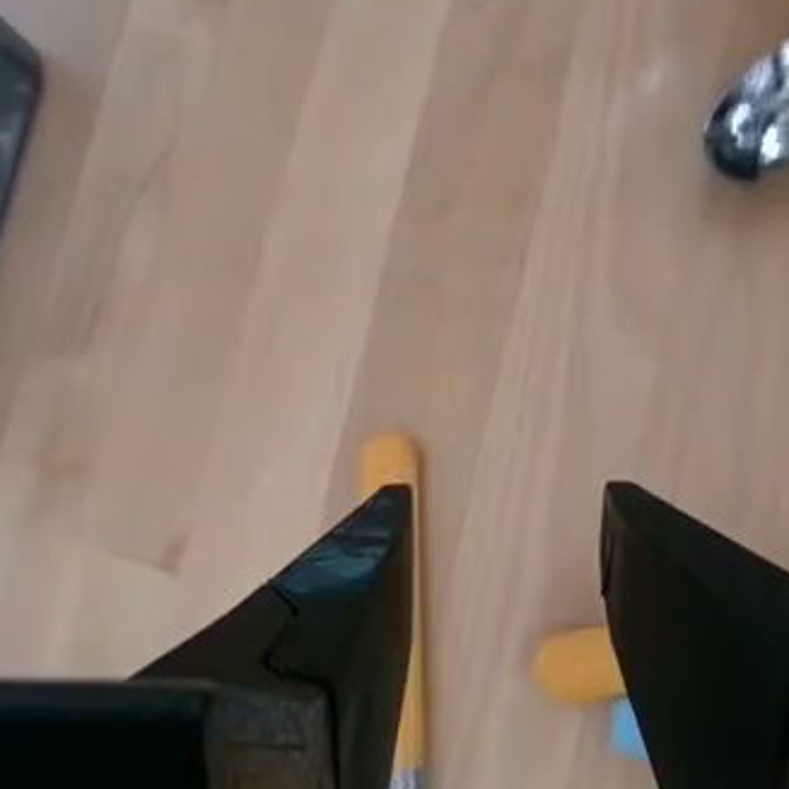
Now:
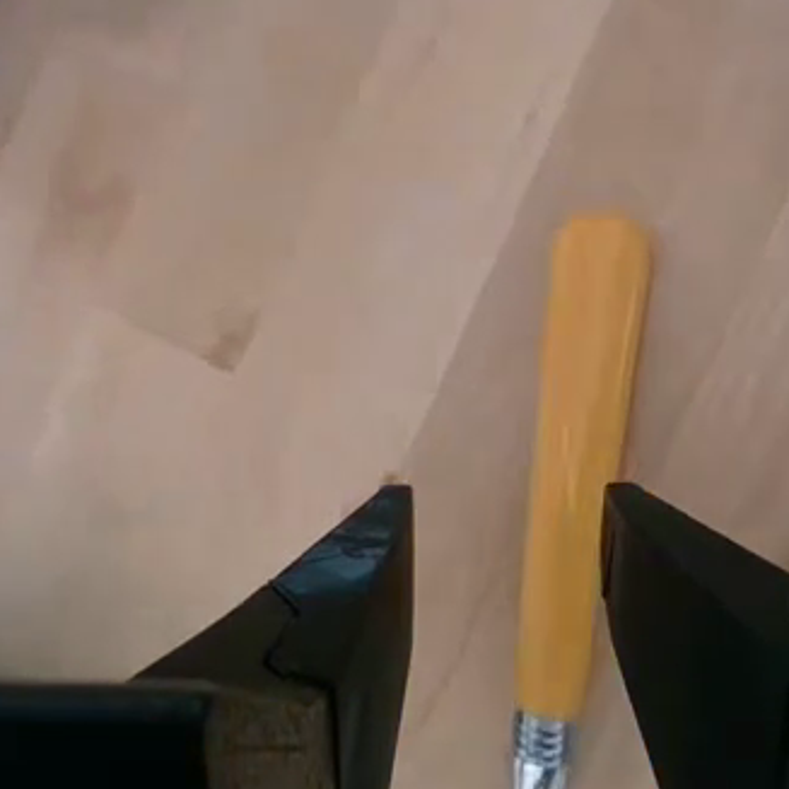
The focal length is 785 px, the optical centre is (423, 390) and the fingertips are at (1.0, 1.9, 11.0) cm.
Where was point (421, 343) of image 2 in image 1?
[293, 533]
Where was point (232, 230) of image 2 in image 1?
[164, 476]
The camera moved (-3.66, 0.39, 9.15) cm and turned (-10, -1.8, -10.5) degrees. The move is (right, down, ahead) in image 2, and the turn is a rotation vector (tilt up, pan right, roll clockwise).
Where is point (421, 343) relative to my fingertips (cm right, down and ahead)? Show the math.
Same point in image 1: (293, 533)
Lens distortion: small
Without the rotation = (293, 533) rotated by (10, 1.8, 10.5) degrees = (309, 372)
Parallax in x = 309 − 421 = -112 px
Pixels from centre = 309 − 423 = -114 px
Depth = (focal length × move right − pixels from centre × move ahead) ÷ parallax = (785 × (-3.66) − (-114) × 9.15) ÷ (-112) = (-2873.1 − (-1043.1)) ÷ (-112) = -1830 ÷ (-112) = 16.3 cm
Right of the camera = (x − centre x) × depth ÷ focal length = (421 − 423) × 16.3 ÷ 785 = 0.0 cm
Down from the camera = (y − centre y) × depth ÷ focal length = (343 − 390) × 16.3 ÷ 785 = -1.0 cm
Offset = (right, down, depth) − fingertips = (0.0, -1.0, 16.3) − (1.0, 1.9, 11.0) = (-1.0, -2.9, 5.3) cm
If I closed now, would that point be between the fingertips? no
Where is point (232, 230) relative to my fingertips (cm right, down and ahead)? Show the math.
Same point in image 1: (164, 476)
Lens distortion: small
Without the rotation = (164, 476) rotated by (10, 1.8, 10.5) degrees = (192, 293)
Parallax in y = 293 − 230 = 63 px
Pixels from centre = 293 − 390 = -97 px
Depth = (focal length × move down − pixels from centre × move ahead) ÷ parallax = (785 × 0.39 − (-97) × 9.15) ÷ 63 = (306.15 − (-887.55)) ÷ 63 = 1193.7 ÷ 63 = 18.9 cm
Right of the camera = (x − centre x) × depth ÷ focal length = (232 − 423) × 18.9 ÷ 785 = -4.6 cm
Down from the camera = (y − centre y) × depth ÷ focal length = (230 − 390) × 18.9 ÷ 785 = -3.9 cm
Offset = (right, down, depth) − fingertips = (-4.6, -3.9, 18.9) − (1.0, 1.9, 11.0) = (-5.6, -5.8, 7.9) cm
If I closed now, would that point be between the fingertips? no
